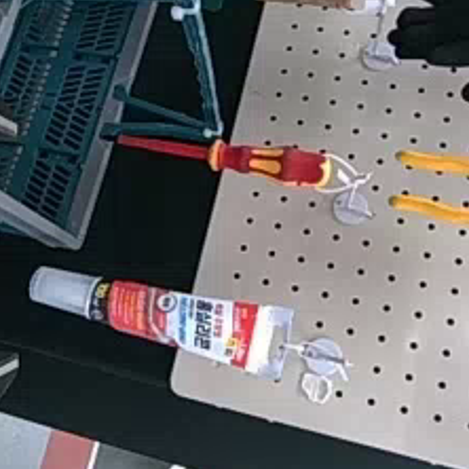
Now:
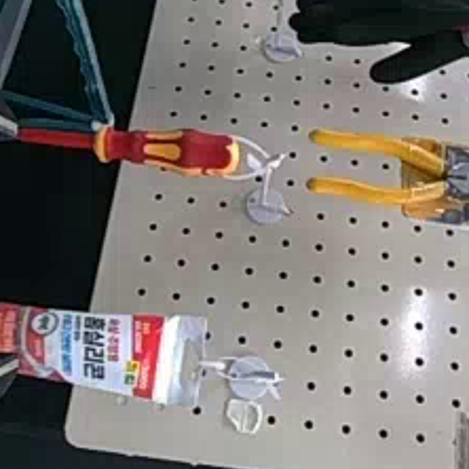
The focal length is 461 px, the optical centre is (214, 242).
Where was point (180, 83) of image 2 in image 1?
[281, 89]
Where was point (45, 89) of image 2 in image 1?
[162, 90]
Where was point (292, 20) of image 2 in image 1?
[391, 35]
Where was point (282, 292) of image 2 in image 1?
[358, 286]
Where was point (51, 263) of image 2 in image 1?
[163, 243]
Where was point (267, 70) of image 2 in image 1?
[362, 78]
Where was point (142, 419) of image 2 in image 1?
[231, 380]
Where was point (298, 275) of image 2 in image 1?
[375, 273]
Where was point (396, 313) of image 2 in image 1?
[462, 315]
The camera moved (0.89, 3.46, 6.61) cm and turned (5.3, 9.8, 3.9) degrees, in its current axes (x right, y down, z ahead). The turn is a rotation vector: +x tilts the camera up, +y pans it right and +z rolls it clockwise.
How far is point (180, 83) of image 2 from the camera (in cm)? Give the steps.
Match in image 1: (281, 89)
Lens distortion: small
Without the rotation = (281, 89) rotated by (-5.3, -9.8, -3.9) degrees = (192, 135)
Parallax in y = 135 - 83 = 52 px
Pixels from centre = 135 - 242 = -107 px
Depth = (focal length × move down - pixels from centre × move ahead) / parallax = (461 × 3.46 - (-107) × 6.61) / 52 = (1595.06 - (-707.27)) / 52 = 2302.33 / 52 = 44.3 cm
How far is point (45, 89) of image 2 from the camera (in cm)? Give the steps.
Match in image 1: (162, 90)
Lens distortion: small
Without the rotation = (162, 90) rotated by (-5.3, -9.8, -3.9) degrees = (73, 138)
Parallax in y = 138 - 89 = 49 px
Pixels from centre = 138 - 242 = -104 px
Depth = (focal length × move down - pixels from centre × move ahead) / parallax = (461 × 3.46 - (-104) × 6.61) / 49 = (1595.06 - (-687.44)) / 49 = 2282.5 / 49 = 46.6 cm
